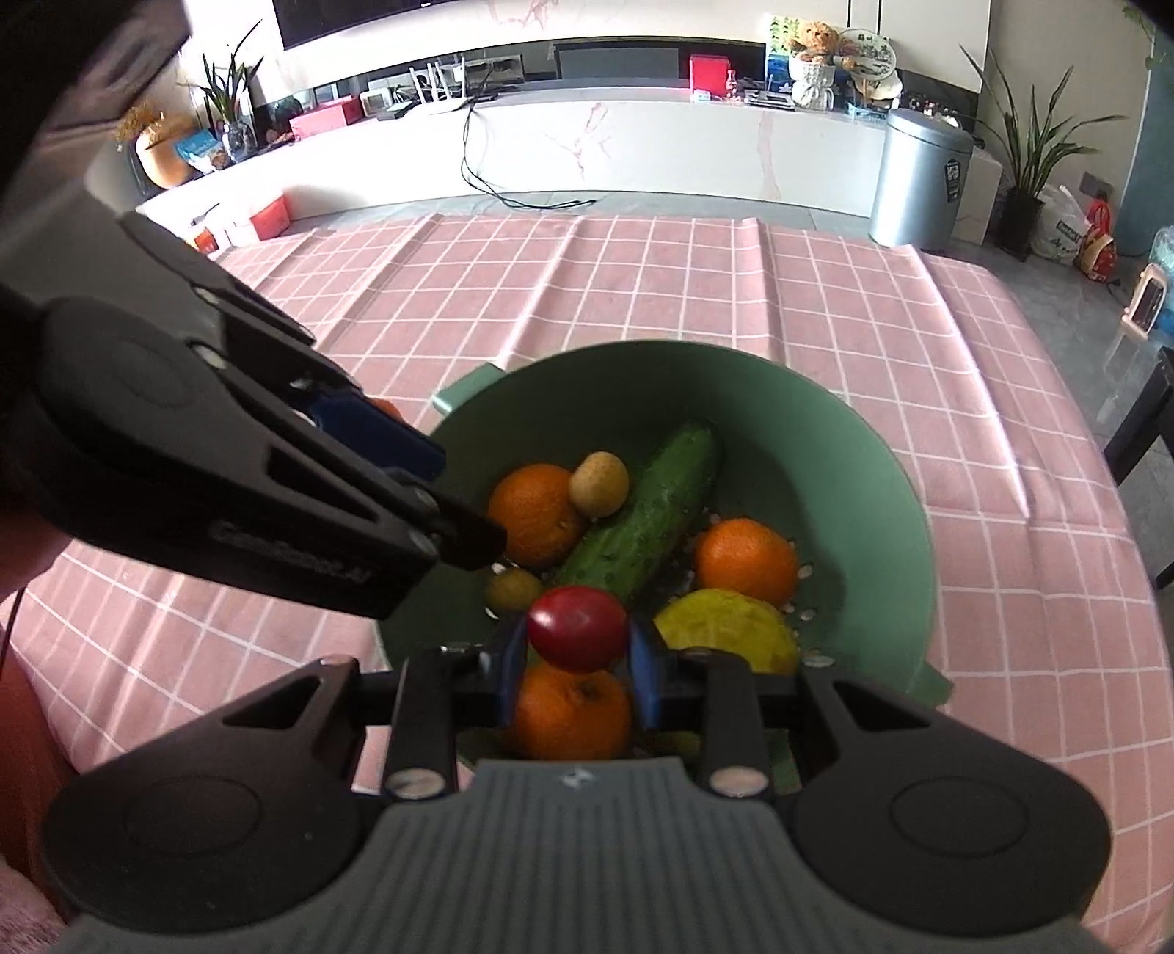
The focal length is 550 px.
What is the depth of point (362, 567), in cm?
9.5
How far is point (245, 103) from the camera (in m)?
1.473
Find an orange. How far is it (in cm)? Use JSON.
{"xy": [743, 558], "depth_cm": 20.9}
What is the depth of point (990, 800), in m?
0.044
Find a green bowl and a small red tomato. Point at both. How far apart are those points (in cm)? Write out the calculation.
Green bowl: pixel (805, 465), depth ~ 23.0 cm
Small red tomato: pixel (577, 627), depth ~ 13.4 cm
Difference in the image plane ~ 11.1 cm
Depth difference = 23.0 - 13.4 = 9.6 cm
Distance = sqrt(difference in the image plane**2 + depth difference**2) = sqrt(11.1**2 + 9.6**2) = 14.7 cm
